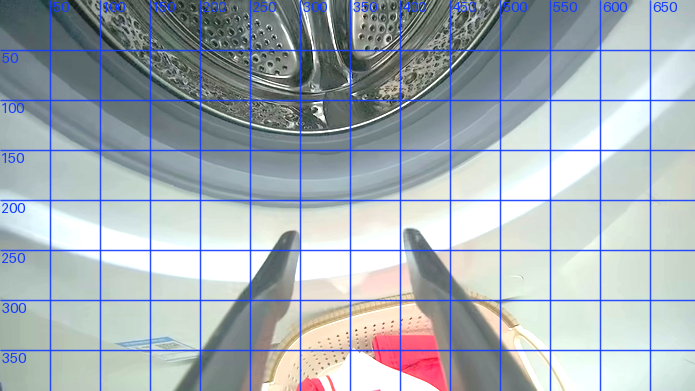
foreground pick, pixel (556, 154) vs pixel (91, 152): pixel (91, 152)
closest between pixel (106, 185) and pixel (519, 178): pixel (106, 185)
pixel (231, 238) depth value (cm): 21
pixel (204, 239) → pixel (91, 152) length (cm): 9
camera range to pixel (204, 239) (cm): 21
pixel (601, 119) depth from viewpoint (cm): 17
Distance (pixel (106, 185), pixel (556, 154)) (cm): 31
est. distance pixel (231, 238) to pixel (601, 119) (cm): 28
